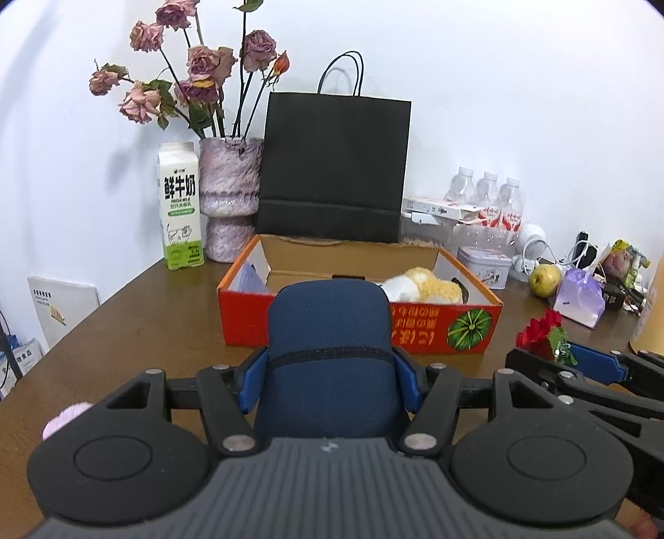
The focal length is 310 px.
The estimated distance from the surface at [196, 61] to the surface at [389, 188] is 0.385 m.
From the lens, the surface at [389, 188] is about 0.517 m away.
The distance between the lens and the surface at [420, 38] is 0.497 m.
